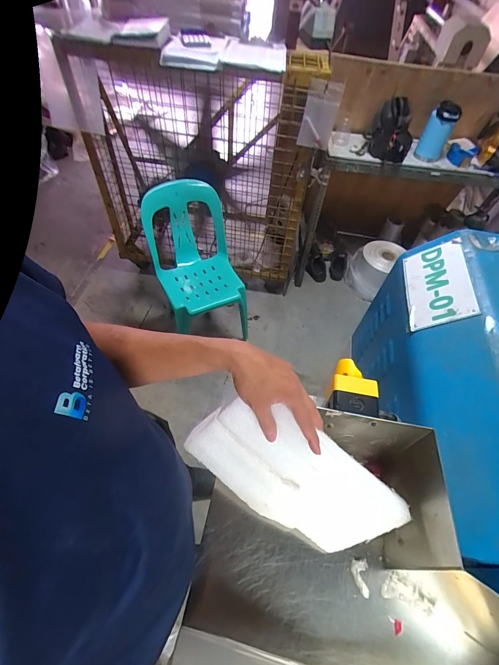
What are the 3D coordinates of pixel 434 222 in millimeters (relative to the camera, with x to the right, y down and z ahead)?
(1324, -787, 2301)

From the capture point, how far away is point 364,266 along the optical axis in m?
2.227

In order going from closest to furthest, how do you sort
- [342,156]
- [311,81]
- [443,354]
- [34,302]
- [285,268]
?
[34,302] < [443,354] < [311,81] < [342,156] < [285,268]

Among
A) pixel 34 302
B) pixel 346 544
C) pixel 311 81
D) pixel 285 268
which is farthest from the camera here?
pixel 285 268

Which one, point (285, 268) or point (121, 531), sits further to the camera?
point (285, 268)

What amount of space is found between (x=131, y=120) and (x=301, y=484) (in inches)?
71.44

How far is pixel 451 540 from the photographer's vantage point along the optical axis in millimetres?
420

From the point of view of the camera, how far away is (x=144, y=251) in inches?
82.23

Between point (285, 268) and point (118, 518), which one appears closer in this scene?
point (118, 518)

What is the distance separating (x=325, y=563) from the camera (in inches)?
21.83

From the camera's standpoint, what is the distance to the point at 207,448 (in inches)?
21.25

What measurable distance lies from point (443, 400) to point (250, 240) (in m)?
1.875

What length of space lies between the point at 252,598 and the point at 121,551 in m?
0.364

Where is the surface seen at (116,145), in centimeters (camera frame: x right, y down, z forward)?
(-72.6, -101.7, 175.4)

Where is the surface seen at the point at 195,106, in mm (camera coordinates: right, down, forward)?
(-246, -1028, 1466)

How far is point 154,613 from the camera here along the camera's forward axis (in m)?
0.365

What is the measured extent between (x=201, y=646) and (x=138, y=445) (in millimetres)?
396

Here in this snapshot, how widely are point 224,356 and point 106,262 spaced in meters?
2.207

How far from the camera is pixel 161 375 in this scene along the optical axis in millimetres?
475

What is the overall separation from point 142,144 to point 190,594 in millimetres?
1864

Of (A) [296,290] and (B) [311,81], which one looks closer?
(B) [311,81]

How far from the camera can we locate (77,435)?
25.7 centimetres

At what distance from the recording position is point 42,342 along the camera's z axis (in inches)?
9.96
